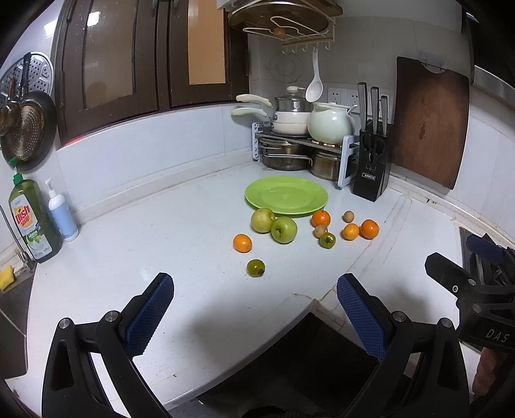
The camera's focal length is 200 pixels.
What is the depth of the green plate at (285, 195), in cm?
53.7
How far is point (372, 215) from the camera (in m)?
0.45
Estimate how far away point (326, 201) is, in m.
0.47
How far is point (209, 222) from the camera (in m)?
0.44
